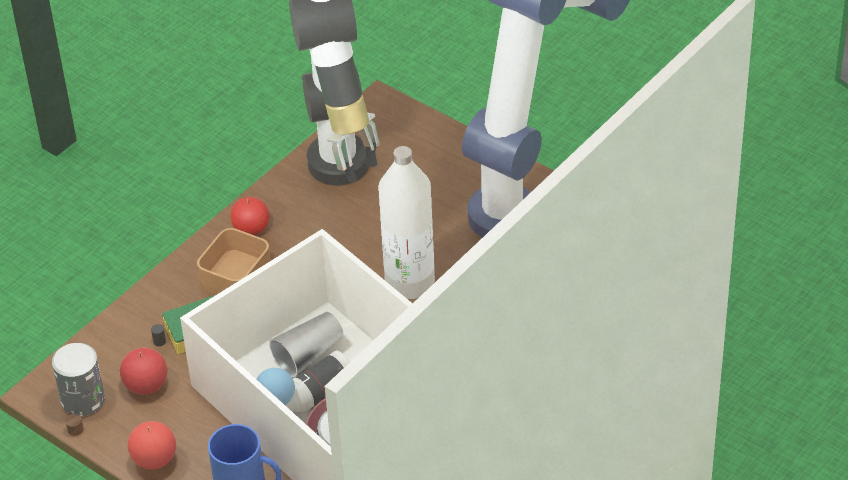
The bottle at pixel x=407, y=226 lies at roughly 12.5 ft from the camera.
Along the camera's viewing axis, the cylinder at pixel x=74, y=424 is 12.3 ft out.
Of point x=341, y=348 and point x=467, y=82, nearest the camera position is point x=341, y=348.
